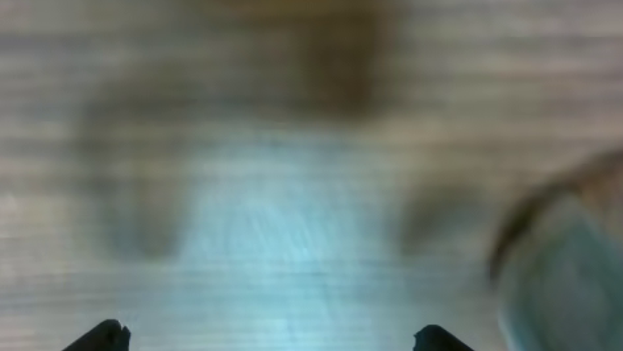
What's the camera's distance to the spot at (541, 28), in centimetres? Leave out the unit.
8.6
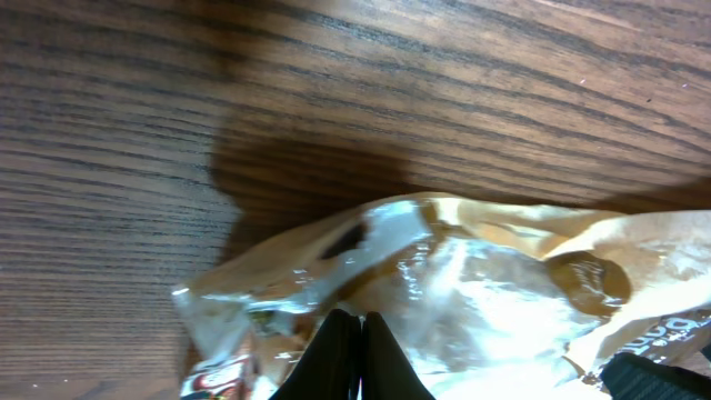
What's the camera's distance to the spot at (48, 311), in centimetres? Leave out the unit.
11.8
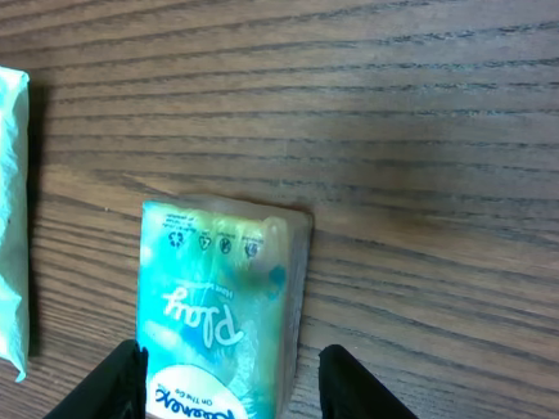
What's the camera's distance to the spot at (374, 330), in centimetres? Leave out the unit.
14.2
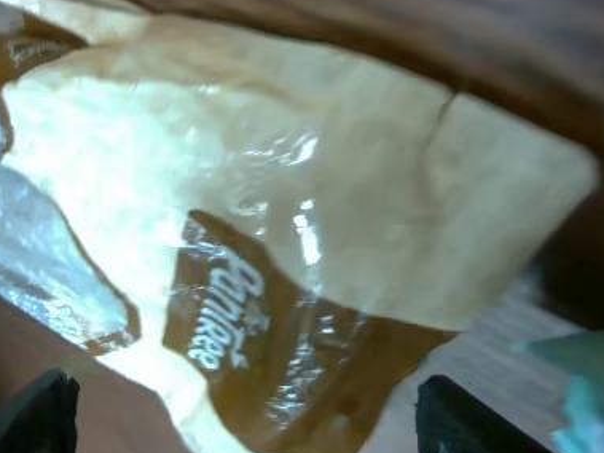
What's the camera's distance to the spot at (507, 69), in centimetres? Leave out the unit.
9.1
